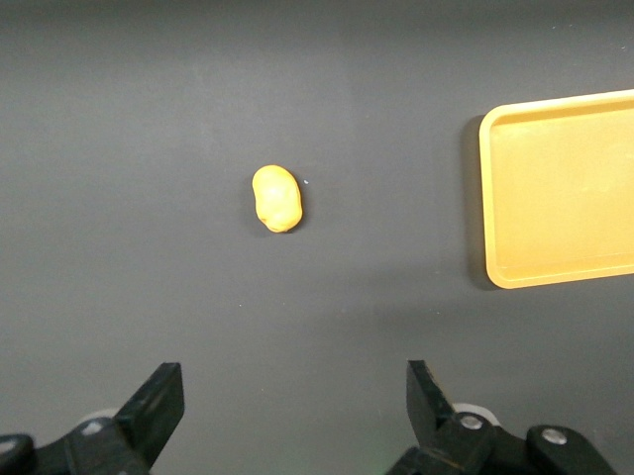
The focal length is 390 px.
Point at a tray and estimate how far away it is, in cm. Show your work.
Location: (558, 155)
Edge pixels: (555, 99), (565, 281)
Size in the image = √((565 - 555)² + (281 - 99)²) = 182 px
Physical size ≈ 26.1 cm
Distance from the camera = focal length × physical size / size in the image = 390 × 26.1 / 182 = 55.9 cm
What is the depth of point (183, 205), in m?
0.57
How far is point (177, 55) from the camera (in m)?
0.53
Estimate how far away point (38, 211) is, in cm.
56.5
